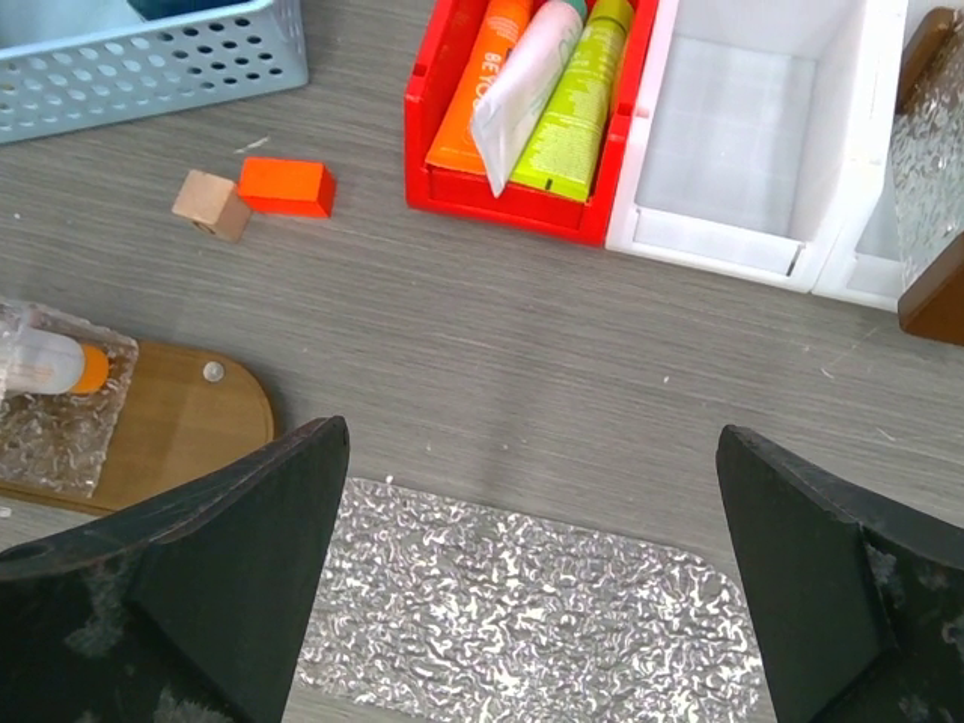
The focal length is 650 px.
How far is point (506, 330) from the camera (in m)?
0.398
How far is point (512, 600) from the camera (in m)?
0.364
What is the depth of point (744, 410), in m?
0.384
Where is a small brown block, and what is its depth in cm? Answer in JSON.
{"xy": [210, 204], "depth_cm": 39.0}
